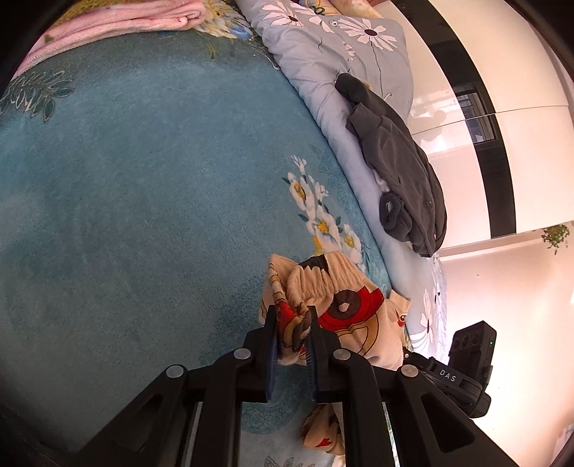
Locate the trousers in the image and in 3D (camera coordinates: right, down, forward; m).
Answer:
(323, 284), at (0.020, 0.019, 0.132)

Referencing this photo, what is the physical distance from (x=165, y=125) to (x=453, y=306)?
11.247 feet

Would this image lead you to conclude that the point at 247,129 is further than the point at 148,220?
Yes

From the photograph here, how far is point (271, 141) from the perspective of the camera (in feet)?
0.890

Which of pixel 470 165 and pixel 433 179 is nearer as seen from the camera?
pixel 433 179

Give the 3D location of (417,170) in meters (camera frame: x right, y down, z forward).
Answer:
(0.305, -0.198, 0.440)

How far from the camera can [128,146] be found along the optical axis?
13.1 cm

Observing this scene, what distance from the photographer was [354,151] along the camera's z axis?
375 millimetres

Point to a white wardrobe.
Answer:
[531,151]

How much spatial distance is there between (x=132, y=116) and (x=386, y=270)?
21.15 inches

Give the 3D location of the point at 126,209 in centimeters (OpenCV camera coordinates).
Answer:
(-12.4, -3.2, 13.0)

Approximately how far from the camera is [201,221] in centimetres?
18.1

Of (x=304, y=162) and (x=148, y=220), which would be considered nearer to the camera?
(x=148, y=220)

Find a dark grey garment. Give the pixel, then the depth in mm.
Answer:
(398, 162), 412 mm

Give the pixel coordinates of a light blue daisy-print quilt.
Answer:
(323, 47)

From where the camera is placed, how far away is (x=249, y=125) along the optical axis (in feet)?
0.797

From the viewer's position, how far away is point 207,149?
7.62 inches

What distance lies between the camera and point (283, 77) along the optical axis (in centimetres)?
32.2

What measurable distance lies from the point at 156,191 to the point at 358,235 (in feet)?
1.140

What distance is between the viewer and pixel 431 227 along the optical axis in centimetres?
48.5

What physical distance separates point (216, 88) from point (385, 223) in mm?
377
